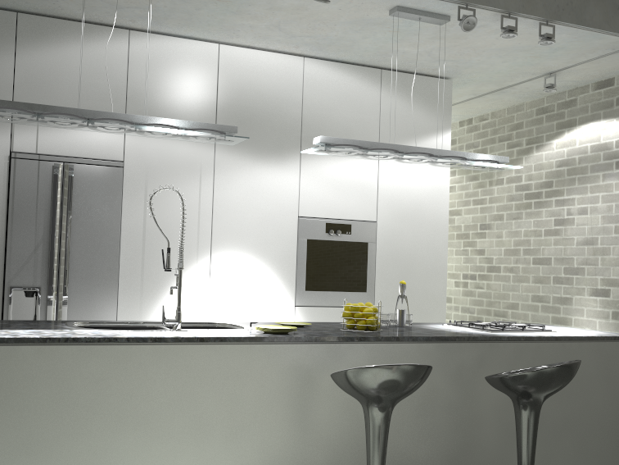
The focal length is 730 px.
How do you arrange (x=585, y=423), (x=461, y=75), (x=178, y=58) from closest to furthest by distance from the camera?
(x=585, y=423)
(x=178, y=58)
(x=461, y=75)

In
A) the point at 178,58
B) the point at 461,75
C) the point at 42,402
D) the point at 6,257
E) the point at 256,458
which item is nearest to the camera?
the point at 42,402

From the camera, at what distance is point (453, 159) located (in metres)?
4.67

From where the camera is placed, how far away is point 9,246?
4768mm

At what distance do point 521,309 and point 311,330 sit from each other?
3.66 metres

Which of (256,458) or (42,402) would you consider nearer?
(42,402)

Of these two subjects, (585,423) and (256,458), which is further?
(585,423)

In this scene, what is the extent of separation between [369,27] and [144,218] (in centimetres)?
208

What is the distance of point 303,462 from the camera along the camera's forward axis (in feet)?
11.8

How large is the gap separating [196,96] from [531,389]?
3216 millimetres

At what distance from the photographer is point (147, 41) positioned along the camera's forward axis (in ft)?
17.2

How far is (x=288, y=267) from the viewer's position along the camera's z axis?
222 inches

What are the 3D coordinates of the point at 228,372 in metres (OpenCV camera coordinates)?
(-0.38, 0.67, 3.44)

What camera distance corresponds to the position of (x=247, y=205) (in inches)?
217

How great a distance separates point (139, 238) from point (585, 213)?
3781 millimetres

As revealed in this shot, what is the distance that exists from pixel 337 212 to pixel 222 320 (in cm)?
127

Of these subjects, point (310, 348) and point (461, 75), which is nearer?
point (310, 348)

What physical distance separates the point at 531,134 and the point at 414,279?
2.02 meters

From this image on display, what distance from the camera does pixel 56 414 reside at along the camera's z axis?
311cm

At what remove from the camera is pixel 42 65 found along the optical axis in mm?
4931

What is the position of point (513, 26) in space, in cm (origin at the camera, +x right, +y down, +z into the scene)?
(130, -131, 470)

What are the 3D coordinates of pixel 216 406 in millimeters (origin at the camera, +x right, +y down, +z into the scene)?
(-440, 821, 3408)

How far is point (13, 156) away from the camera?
480 cm
